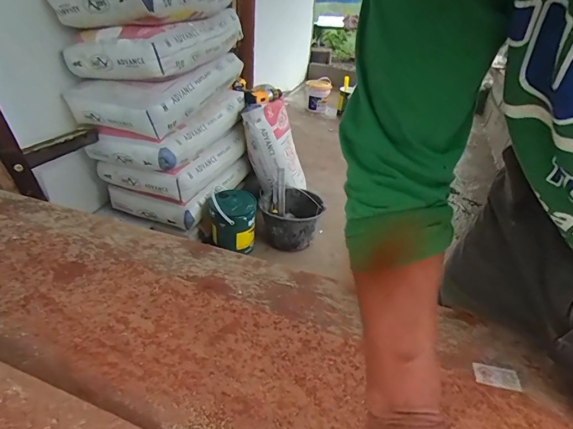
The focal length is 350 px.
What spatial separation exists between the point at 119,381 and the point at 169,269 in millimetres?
194

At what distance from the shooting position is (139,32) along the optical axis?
91.3cm

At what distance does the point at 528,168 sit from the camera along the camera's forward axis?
26.6 cm

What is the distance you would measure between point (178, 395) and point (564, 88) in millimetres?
443

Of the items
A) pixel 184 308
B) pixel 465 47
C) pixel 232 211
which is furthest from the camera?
pixel 232 211

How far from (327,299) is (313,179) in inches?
57.66

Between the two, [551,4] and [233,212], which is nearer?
[551,4]

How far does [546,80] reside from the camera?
21.4 centimetres

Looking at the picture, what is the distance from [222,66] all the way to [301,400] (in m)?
1.150

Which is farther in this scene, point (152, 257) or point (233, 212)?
point (233, 212)

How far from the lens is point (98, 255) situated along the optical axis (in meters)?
0.591

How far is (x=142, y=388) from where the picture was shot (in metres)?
0.404

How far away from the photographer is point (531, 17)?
19.1 centimetres

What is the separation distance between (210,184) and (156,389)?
101.0cm

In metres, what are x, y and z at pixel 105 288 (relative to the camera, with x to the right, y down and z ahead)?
(-0.271, 0.112, 0.528)

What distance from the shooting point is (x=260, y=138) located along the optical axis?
1.427 metres

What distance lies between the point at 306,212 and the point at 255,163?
1.029 feet

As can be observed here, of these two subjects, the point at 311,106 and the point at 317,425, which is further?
the point at 311,106

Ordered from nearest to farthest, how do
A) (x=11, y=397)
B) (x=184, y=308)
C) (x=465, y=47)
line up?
(x=465, y=47), (x=11, y=397), (x=184, y=308)

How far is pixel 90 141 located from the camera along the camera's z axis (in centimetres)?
110.8

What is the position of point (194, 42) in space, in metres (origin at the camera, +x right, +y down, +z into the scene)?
(-0.280, -0.521, 1.066)

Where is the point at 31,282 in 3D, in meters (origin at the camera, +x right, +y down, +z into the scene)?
(-0.386, 0.103, 0.531)

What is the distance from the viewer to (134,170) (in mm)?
1159
